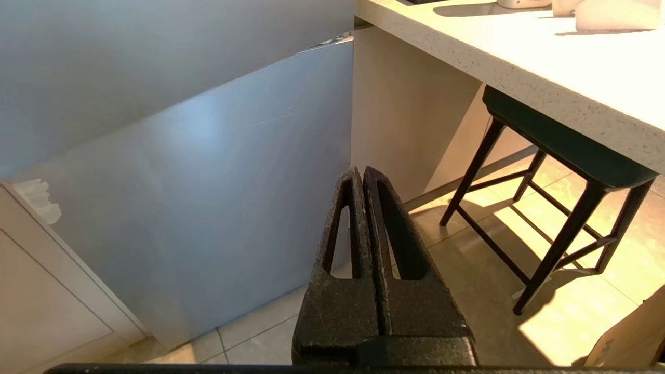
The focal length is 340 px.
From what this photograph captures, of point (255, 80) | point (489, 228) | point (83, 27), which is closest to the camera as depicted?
point (83, 27)

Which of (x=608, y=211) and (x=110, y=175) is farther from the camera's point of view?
(x=608, y=211)

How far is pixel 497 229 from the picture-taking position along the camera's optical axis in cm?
133.6

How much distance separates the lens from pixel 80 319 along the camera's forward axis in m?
0.87

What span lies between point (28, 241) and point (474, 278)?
1.24m

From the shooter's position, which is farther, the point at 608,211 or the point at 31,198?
the point at 608,211

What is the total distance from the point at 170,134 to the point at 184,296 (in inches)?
18.73

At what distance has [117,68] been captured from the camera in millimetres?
489

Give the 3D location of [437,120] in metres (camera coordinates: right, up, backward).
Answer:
(0.328, 0.222, -1.087)

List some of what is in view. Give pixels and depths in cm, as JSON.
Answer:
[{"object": "tiled floor", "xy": [467, 280], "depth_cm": 117.7}]

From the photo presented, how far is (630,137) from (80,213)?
0.80 meters

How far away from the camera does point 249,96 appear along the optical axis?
0.62 m

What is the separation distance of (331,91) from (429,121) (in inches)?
18.70

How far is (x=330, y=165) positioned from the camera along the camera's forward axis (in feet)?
2.76

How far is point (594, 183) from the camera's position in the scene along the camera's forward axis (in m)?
0.73

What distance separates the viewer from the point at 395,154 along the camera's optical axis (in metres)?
1.09

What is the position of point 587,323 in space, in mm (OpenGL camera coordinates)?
(806, -431, -1070)

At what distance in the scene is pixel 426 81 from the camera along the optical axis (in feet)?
3.11
